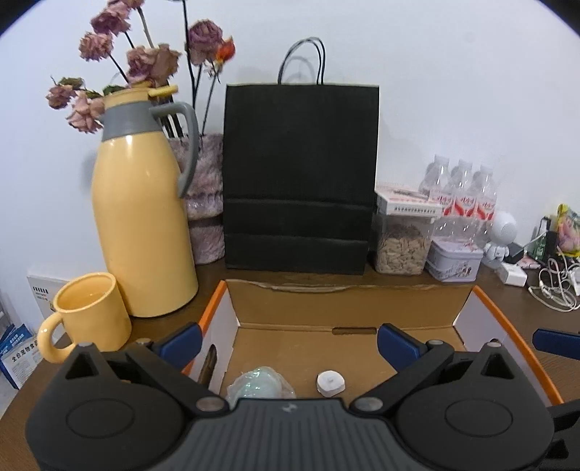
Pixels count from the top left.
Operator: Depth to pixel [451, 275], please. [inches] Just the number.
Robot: 17.5
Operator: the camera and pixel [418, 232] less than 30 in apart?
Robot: Yes.
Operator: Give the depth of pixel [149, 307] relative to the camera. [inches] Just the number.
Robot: 13.3
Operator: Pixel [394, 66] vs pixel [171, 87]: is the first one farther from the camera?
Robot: Yes.
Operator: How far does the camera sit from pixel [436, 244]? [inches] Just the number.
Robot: 18.2
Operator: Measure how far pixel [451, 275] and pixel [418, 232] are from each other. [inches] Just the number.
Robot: 4.3
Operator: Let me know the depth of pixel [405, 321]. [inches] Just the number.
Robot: 12.9
